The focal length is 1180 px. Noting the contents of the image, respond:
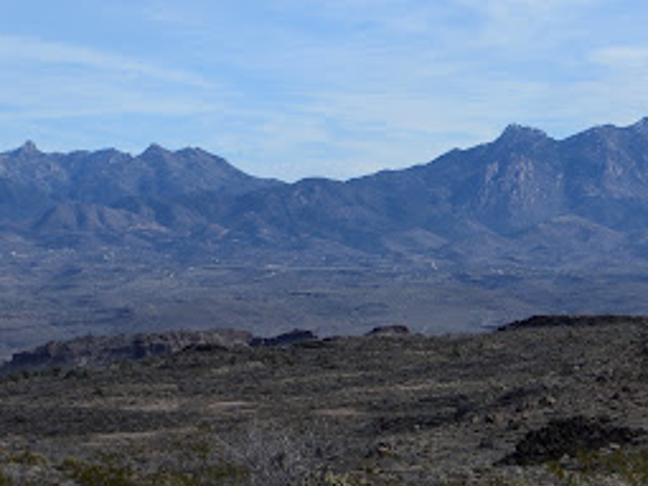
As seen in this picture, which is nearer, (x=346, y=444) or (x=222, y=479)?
(x=222, y=479)

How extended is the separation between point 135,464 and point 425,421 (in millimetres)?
12375

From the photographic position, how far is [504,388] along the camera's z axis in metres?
42.7

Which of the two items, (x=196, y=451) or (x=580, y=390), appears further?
(x=580, y=390)

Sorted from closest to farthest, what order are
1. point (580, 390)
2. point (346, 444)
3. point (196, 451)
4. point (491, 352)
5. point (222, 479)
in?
point (222, 479) < point (196, 451) < point (346, 444) < point (580, 390) < point (491, 352)

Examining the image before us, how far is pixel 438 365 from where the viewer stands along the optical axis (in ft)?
178

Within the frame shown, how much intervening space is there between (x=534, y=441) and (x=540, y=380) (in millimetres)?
15318

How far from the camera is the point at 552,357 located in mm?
50826

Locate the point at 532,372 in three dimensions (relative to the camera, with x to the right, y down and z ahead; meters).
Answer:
(8.35, 5.23, 46.64)

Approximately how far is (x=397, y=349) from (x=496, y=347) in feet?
19.5

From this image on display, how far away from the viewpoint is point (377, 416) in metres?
39.4

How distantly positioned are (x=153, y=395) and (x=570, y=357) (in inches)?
679

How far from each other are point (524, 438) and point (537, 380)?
15014 millimetres

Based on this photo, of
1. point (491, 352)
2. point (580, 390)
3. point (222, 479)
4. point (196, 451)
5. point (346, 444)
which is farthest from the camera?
point (491, 352)

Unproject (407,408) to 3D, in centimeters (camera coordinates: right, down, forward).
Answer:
(292, 574, 4077)

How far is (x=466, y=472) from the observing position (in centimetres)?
2370

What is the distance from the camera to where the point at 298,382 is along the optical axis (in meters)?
50.6

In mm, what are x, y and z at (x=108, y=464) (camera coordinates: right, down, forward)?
(-3842, 4006, 21981)

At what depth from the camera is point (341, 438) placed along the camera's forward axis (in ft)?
110

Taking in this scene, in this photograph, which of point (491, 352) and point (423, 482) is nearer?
point (423, 482)

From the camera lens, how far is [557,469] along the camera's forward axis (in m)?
20.8

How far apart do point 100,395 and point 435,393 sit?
545 inches

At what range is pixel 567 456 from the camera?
24866mm
